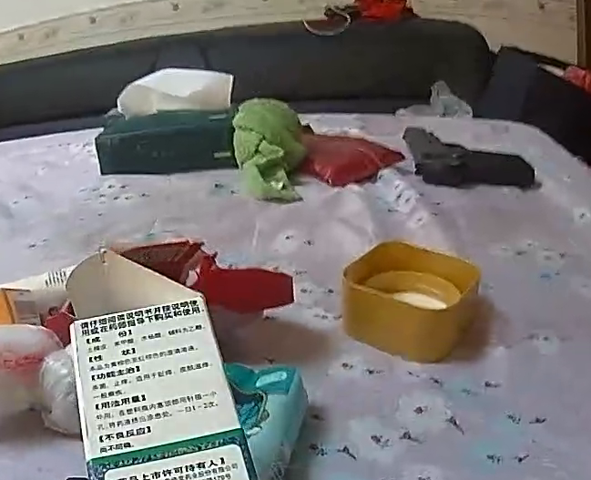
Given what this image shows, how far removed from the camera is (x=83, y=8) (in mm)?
1775

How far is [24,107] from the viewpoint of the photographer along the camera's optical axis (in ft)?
5.47

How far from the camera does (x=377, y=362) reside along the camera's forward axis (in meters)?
0.27

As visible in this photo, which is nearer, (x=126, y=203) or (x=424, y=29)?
(x=126, y=203)

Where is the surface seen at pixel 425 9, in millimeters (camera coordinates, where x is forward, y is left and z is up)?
(1687, -446, 755)

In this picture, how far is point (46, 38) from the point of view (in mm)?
1819

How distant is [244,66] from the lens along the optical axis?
158.5 centimetres

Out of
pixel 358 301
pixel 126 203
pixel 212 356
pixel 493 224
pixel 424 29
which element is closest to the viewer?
pixel 212 356

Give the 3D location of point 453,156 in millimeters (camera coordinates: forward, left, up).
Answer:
(525, -153, 84)

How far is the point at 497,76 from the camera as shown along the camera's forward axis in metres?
1.36

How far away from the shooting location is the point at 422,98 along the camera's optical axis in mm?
1536

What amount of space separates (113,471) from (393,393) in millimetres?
166

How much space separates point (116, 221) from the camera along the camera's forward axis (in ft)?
1.48

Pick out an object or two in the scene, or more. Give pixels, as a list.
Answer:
- yellow lid [409,301]

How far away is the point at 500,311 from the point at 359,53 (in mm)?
1372

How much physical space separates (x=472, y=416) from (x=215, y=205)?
11.90 inches

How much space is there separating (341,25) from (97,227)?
4.426ft

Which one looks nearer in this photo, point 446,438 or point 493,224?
point 446,438
